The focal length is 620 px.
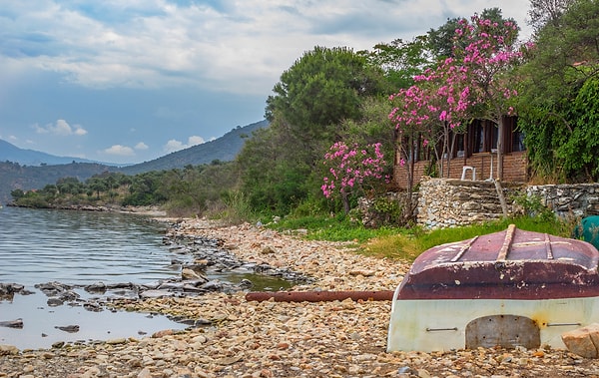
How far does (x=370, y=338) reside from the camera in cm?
637

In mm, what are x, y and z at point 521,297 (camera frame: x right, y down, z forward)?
(1937, 949, 5438)

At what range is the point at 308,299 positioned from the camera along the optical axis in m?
9.04

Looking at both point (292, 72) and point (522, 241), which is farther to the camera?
point (292, 72)

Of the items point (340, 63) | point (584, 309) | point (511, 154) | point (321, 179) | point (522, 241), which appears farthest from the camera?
point (340, 63)

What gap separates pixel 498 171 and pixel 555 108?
6.84ft

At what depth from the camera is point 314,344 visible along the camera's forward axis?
6.21 m

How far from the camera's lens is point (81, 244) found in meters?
22.0

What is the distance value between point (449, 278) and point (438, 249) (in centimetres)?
113

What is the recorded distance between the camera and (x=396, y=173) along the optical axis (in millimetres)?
23797

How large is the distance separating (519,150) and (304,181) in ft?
42.4

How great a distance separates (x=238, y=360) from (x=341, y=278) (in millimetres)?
5532

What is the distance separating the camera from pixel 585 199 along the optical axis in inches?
508

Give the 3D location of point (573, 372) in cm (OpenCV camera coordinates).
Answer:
(209, 140, 475)

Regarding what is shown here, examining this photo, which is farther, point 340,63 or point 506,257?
point 340,63

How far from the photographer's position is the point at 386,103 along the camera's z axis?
2247 centimetres

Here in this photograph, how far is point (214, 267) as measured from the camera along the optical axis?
1463 cm

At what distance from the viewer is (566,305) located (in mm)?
5387

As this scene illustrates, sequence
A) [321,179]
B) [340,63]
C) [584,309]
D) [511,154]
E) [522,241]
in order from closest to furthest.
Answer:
[584,309]
[522,241]
[511,154]
[321,179]
[340,63]

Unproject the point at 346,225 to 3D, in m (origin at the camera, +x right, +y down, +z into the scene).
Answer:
(1.62, 1.26, 21.28)

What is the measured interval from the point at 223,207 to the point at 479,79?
2528 cm

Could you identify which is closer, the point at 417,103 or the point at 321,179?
the point at 417,103

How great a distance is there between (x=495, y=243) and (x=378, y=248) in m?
7.39
